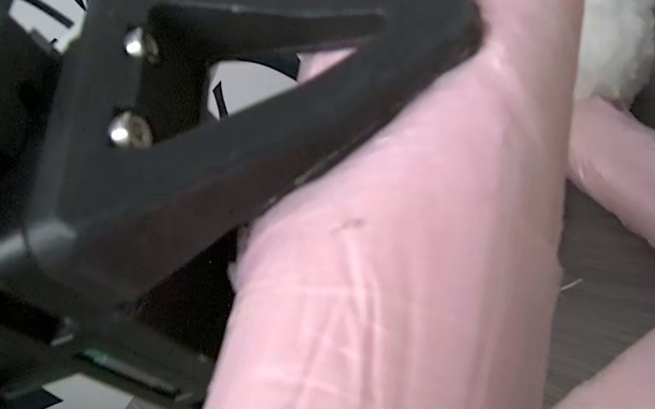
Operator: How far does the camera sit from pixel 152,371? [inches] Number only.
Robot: 5.0
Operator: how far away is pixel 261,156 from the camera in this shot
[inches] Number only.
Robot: 3.7
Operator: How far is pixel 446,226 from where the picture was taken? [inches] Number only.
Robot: 3.8
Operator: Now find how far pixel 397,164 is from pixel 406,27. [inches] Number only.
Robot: 0.9
